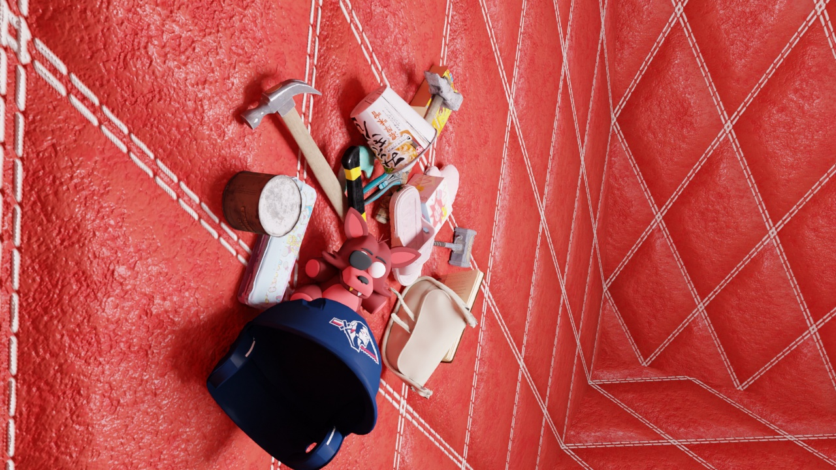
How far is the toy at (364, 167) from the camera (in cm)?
109.5
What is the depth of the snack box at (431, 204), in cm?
129.4
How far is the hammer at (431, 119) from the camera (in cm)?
120.0
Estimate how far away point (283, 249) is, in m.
0.93
